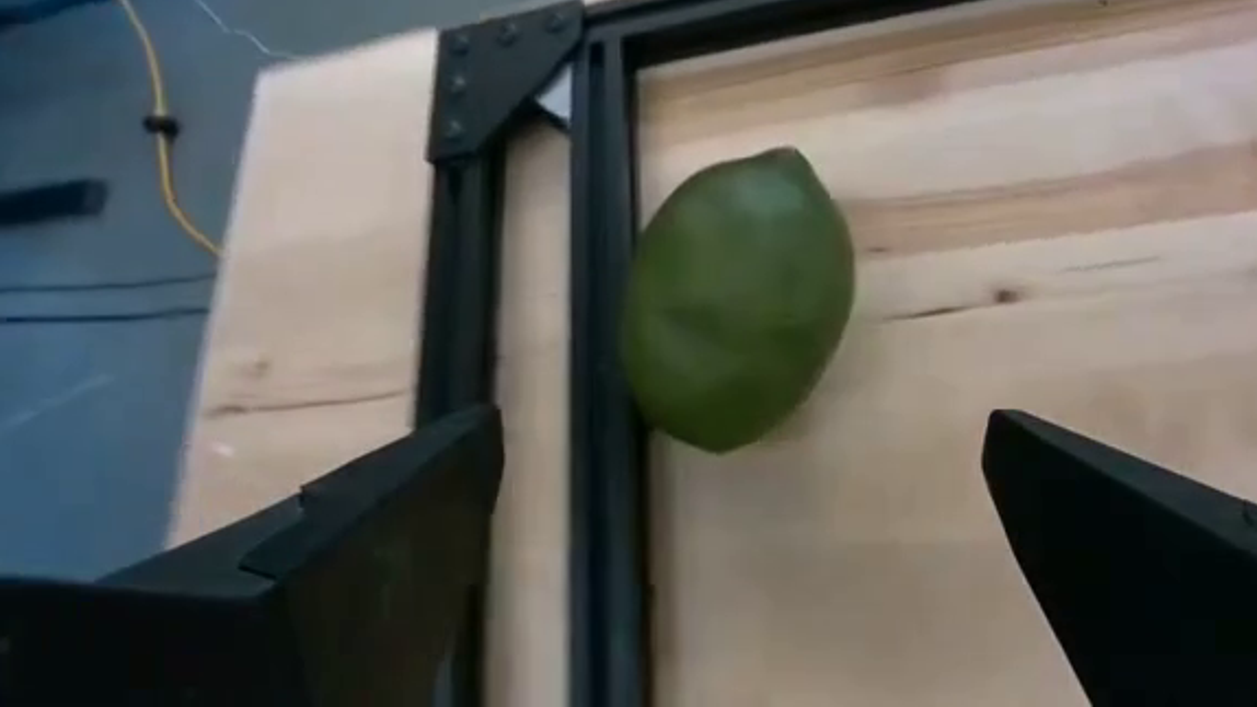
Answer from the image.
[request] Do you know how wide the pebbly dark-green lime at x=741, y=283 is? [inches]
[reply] 2.4
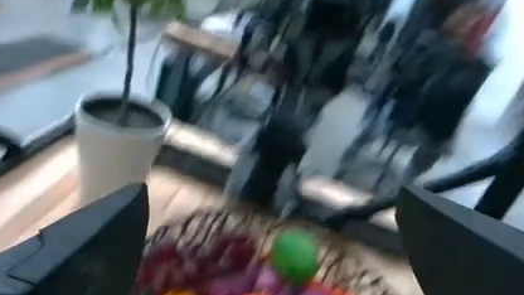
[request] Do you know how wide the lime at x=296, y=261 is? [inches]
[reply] 2.1
